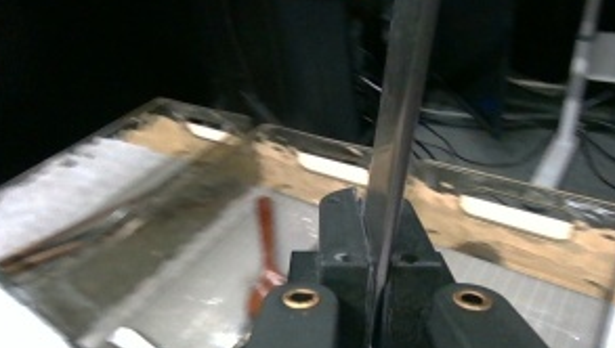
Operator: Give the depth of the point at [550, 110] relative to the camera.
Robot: Approx. 1.71m
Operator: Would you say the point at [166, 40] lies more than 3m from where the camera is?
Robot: No
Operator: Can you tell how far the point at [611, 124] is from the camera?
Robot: Approx. 1.57m
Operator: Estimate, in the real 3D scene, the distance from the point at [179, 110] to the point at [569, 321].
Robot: Approx. 0.45m
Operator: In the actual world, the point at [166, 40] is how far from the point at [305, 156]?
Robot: Approx. 1.06m
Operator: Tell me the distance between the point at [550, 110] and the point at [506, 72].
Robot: Approx. 0.46m
